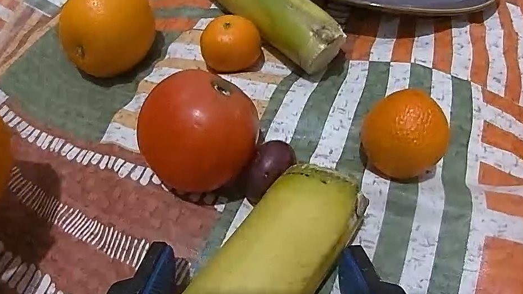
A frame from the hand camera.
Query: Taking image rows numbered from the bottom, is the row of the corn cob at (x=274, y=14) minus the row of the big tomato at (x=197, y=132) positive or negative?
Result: Positive.
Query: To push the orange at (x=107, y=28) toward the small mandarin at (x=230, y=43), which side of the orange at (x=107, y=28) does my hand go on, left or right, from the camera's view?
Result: Left.
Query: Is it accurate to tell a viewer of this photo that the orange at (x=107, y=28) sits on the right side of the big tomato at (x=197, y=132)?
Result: No.
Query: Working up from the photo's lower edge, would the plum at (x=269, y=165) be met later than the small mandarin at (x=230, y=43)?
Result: No.
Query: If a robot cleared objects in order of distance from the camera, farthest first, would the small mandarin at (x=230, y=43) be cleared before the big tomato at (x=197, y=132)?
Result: Yes.
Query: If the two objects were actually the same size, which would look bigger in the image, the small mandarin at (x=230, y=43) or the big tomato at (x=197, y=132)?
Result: The big tomato.
